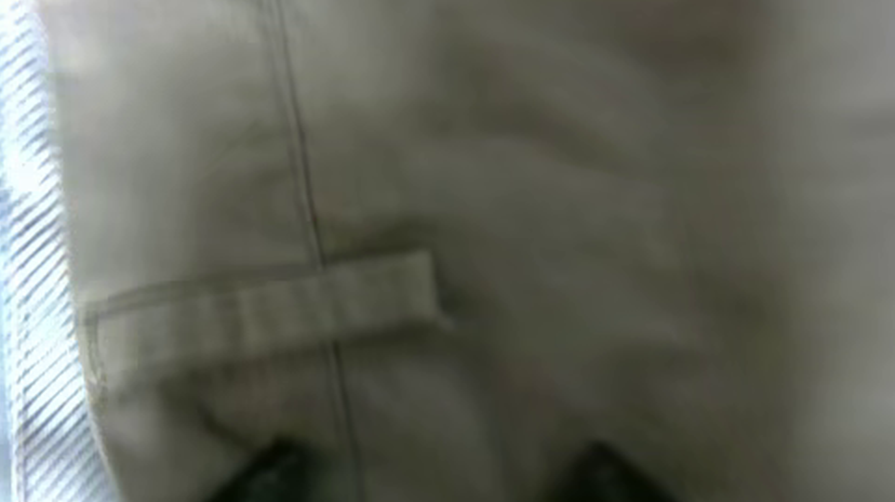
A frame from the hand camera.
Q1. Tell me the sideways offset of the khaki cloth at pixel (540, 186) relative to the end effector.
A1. right by 0.016 m

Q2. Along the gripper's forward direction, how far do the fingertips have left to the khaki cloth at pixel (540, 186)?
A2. 0.020 m

